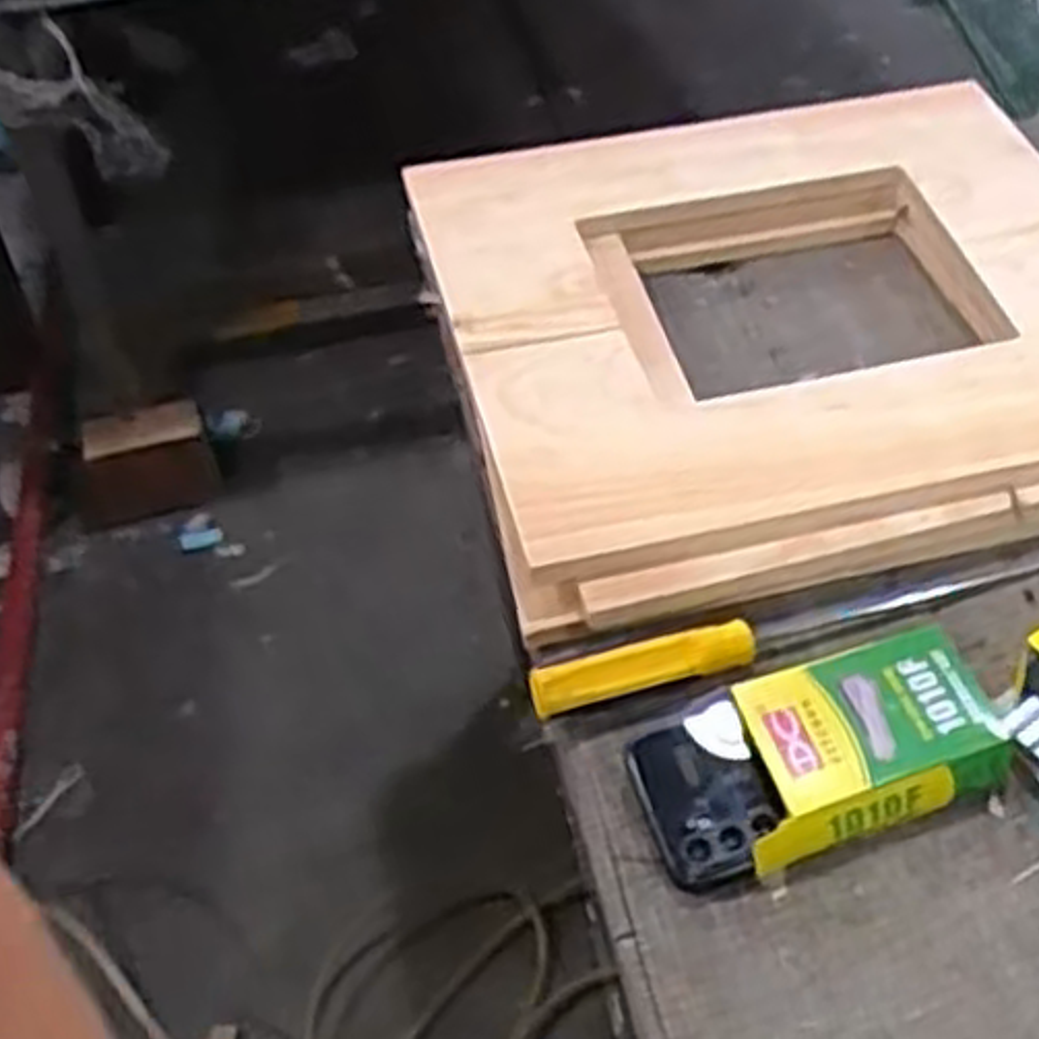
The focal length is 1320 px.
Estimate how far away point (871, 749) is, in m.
0.605
